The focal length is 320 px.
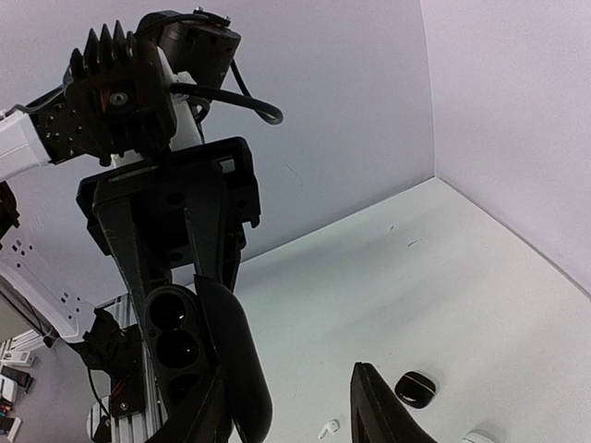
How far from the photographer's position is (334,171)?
647 millimetres

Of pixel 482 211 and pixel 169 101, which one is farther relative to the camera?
pixel 482 211

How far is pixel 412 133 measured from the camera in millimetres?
660

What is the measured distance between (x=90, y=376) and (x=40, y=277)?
0.277m

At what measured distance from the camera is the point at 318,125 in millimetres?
583

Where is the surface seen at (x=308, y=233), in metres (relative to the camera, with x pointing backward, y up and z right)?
(-0.705, -0.026, 0.044)

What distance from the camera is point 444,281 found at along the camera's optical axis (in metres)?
0.499

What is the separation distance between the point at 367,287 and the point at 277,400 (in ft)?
0.805

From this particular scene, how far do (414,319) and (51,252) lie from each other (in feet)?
2.320

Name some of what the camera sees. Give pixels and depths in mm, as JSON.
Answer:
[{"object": "closed black case", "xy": [414, 389], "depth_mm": 360}]

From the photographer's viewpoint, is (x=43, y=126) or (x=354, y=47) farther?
(x=354, y=47)

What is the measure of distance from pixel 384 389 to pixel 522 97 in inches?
21.35

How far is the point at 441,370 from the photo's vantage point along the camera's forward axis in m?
0.384

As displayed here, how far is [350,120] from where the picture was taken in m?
0.598

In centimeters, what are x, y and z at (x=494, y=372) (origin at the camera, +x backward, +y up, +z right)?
(-35.1, -21.4, 29.2)

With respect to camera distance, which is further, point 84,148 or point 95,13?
point 95,13

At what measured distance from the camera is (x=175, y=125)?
0.405 feet

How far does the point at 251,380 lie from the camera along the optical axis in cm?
9.4
